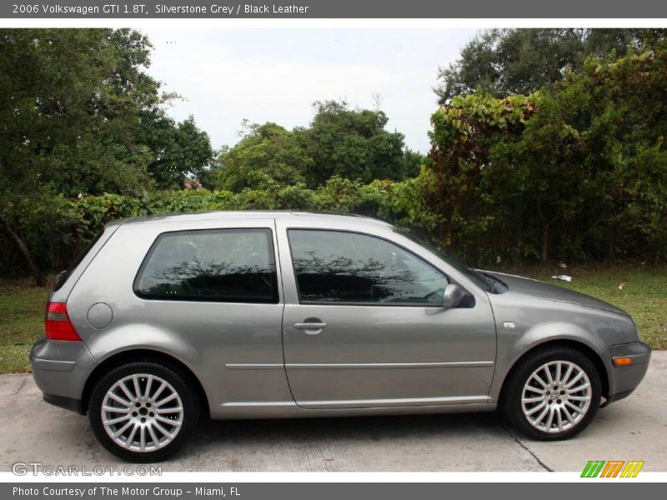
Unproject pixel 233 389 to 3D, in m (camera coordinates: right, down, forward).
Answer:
(-0.65, 0.90, 4.32)

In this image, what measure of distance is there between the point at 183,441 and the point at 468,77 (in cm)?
3761

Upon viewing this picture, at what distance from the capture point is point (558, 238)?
1399 centimetres

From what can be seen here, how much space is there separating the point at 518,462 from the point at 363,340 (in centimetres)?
124

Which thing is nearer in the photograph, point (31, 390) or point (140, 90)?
point (31, 390)

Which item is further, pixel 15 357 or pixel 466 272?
pixel 15 357

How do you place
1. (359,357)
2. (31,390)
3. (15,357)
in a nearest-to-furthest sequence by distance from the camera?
1. (359,357)
2. (31,390)
3. (15,357)

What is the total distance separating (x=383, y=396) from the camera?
4430 millimetres

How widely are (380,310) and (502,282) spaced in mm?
1307

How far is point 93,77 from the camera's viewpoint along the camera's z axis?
9859 millimetres

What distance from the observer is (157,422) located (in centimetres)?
427

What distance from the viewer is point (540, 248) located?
1391 centimetres

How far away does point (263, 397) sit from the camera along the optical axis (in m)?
4.36

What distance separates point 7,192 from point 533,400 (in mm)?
7634

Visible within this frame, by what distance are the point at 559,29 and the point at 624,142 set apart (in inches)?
1020

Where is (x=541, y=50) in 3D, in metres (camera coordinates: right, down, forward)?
(11.45, -10.99, 36.88)

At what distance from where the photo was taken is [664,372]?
239 inches

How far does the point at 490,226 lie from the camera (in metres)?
13.5

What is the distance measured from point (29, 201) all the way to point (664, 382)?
930cm

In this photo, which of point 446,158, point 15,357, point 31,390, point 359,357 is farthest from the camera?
point 446,158

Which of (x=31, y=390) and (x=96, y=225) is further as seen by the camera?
(x=96, y=225)

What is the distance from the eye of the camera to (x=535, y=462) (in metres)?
4.25

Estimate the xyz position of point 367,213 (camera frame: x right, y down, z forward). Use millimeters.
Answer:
(689, -740, 13664)
